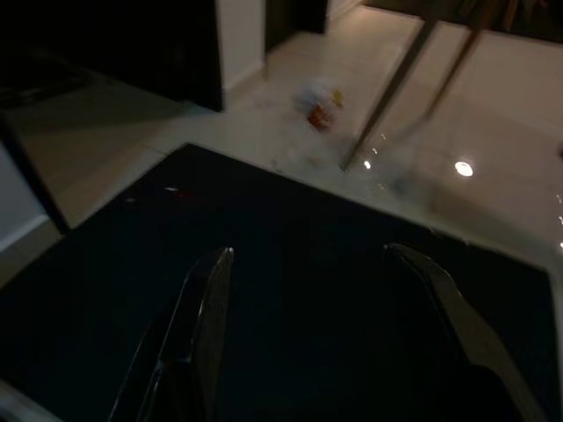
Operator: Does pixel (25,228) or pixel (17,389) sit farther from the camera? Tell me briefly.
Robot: pixel (25,228)
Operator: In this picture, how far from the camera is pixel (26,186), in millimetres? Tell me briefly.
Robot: About 886 mm from the camera.
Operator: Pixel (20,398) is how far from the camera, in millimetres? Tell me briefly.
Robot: It's roughly 738 mm from the lens.
